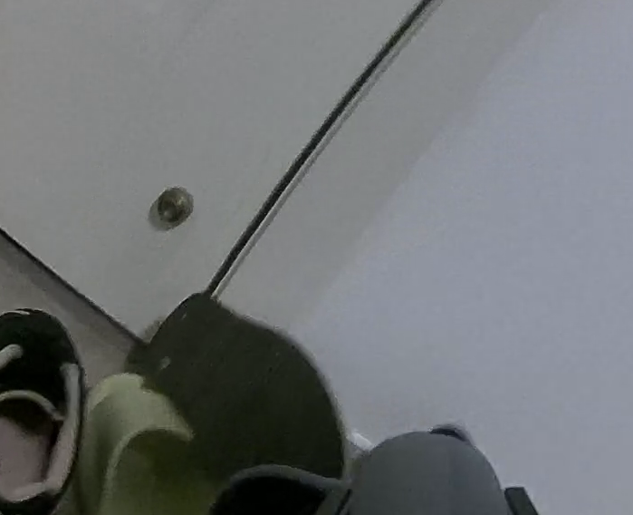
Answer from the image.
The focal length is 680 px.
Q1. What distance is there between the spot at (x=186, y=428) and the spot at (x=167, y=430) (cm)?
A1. 1.4 centimeters

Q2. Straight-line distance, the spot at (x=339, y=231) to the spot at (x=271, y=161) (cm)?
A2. 8.0 centimeters

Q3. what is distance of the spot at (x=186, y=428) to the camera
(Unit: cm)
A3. 41.8 centimeters

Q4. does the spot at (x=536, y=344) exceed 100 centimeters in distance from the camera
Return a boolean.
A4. false

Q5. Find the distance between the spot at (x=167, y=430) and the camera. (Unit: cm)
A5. 40.8 centimeters

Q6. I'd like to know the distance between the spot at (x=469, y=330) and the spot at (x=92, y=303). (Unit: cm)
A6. 33.9 centimeters

